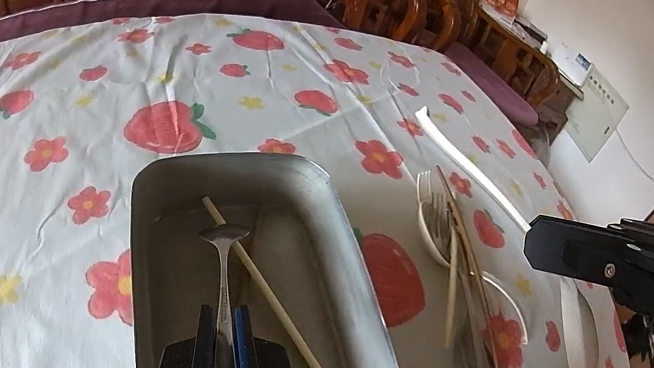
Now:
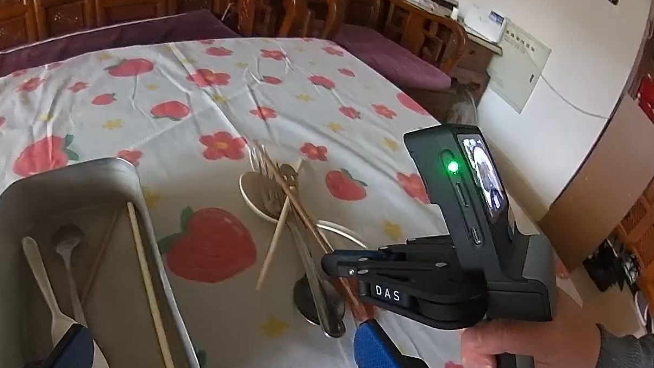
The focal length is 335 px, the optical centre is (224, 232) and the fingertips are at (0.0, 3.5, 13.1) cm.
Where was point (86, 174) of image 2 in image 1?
[254, 167]
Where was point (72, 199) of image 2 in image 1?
[218, 193]
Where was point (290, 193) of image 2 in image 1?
[462, 234]
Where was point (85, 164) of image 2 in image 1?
[255, 156]
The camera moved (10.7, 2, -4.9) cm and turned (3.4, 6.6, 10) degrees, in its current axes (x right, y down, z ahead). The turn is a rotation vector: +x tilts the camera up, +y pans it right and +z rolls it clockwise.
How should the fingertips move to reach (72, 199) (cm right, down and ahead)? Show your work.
Match in image 1: (218, 193)
Lens distortion: too large to triangulate
Depth by eye ≈ 27.9 cm
Right of the camera ≈ -13.8 cm
Down from the camera ≈ -3.0 cm
From the fingertips = (right, down, depth) − fingertips = (-13.8, -3.0, 27.9) − (0.0, 3.5, 13.1) = (-13.8, -6.5, 14.8) cm
Is that point where the fingertips would close? no
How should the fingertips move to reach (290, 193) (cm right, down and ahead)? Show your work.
Match in image 1: (462, 234)
Lens distortion: too large to triangulate
Depth by eye ≈ 29.9 cm
Right of the camera = (x − centre x) × depth ÷ focal length = (290 − 224) × 29.9 ÷ 335 = 5.9 cm
Down from the camera = (y − centre y) × depth ÷ focal length = (193 − 232) × 29.9 ÷ 335 = -3.5 cm
From the fingertips = (right, down, depth) − fingertips = (5.9, -3.5, 29.9) − (0.0, 3.5, 13.1) = (5.9, -7.0, 16.8) cm
Is that point where the fingertips would close? no
